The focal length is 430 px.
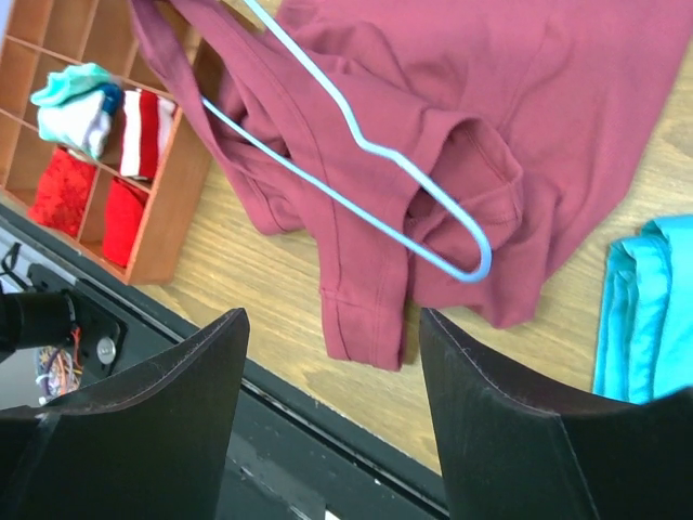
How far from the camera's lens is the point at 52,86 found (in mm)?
386

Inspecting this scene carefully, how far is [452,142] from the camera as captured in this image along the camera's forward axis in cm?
27.4

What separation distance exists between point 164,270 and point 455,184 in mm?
295

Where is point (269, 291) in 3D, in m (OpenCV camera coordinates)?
(-0.070, 0.026, 0.372)

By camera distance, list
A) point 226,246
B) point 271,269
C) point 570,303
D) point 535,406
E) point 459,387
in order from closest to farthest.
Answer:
point 535,406 → point 459,387 → point 570,303 → point 271,269 → point 226,246

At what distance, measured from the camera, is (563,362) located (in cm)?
26.5

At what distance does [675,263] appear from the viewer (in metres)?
0.205

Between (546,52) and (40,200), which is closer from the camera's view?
(546,52)

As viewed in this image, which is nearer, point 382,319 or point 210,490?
point 210,490

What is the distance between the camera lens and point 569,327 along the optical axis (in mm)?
264

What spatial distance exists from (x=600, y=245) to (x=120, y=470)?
273mm

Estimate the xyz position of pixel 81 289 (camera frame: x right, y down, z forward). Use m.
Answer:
(-0.318, 0.032, 0.500)

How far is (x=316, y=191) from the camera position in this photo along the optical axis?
1.002 feet

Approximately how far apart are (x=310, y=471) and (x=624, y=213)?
298 millimetres

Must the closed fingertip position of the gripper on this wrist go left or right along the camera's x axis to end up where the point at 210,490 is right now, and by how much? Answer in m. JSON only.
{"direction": "left", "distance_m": 0.030}

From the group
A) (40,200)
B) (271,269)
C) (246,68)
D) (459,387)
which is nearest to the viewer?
(459,387)

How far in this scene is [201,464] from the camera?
0.338ft

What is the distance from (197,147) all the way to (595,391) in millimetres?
367

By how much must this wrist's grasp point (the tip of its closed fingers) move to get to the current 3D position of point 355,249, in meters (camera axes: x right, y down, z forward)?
(0.010, -0.029, 0.150)

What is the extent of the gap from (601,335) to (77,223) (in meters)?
0.473

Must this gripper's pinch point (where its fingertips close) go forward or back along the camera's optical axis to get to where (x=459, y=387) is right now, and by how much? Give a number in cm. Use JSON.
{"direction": "back", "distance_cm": 5.3}

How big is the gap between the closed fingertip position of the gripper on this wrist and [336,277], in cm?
15.9

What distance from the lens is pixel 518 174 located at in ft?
0.810

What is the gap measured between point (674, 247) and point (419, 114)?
0.536 feet

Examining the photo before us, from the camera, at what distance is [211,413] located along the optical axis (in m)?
0.110

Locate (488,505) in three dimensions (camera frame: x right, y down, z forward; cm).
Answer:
(2.6, 4.5, 7.8)
